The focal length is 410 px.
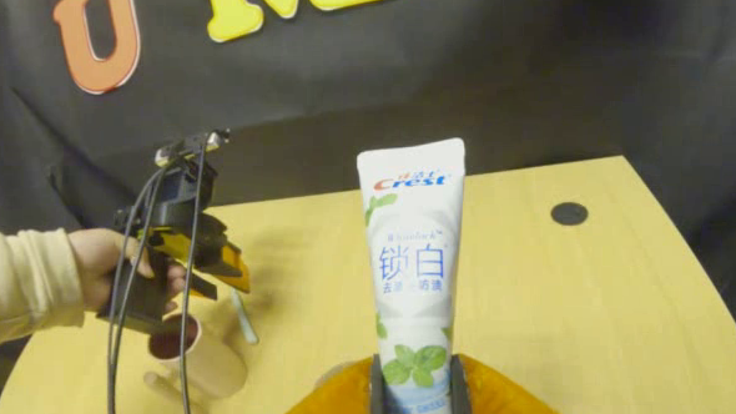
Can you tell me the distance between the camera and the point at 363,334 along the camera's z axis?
0.436m

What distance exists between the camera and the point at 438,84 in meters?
0.563

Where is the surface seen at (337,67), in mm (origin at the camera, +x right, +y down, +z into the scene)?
(-52, -242, 587)

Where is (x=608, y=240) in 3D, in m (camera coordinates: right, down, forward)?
(0.307, 0.052, 0.449)

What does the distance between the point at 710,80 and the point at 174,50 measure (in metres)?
0.932

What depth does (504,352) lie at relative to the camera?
14.40 inches

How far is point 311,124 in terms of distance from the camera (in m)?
0.657

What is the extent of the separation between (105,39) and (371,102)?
2.041 ft

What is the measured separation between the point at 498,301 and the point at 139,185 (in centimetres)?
83.3

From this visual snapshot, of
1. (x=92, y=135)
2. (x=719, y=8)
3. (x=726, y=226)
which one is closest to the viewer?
(x=719, y=8)

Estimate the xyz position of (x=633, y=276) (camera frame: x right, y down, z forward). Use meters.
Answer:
(0.305, 0.097, 0.388)

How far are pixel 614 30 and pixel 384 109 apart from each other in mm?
377

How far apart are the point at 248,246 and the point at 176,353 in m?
0.285

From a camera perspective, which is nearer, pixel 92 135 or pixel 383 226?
pixel 383 226

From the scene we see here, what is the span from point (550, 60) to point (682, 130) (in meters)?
0.273

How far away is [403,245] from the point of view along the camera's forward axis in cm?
12.9

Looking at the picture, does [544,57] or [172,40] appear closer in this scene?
[544,57]

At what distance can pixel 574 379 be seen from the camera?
0.311 metres

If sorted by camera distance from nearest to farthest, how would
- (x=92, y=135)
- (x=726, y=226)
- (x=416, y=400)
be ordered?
1. (x=416, y=400)
2. (x=726, y=226)
3. (x=92, y=135)

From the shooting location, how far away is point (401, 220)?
13.2cm

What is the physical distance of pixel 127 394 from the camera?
1.408ft

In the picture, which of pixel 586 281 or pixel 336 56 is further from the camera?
pixel 336 56

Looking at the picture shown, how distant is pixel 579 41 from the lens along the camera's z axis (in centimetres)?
46.2
